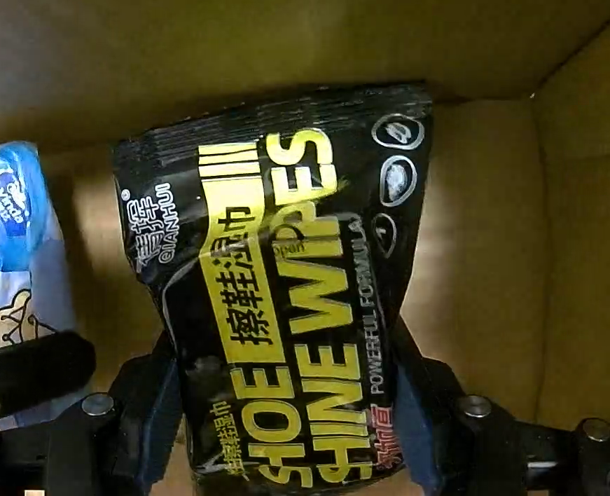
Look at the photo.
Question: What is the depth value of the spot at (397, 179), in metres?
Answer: 0.090 m, roughly.

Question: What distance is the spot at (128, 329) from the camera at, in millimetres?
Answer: The spot at (128, 329) sits about 137 mm away.

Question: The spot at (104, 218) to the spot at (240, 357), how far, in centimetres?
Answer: They're about 7.5 cm apart.

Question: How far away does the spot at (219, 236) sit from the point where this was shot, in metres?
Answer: I'd estimate 0.095 m.

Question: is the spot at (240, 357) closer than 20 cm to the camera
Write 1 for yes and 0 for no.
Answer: 1

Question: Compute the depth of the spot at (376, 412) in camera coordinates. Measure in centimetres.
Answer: 9.8 cm or so.

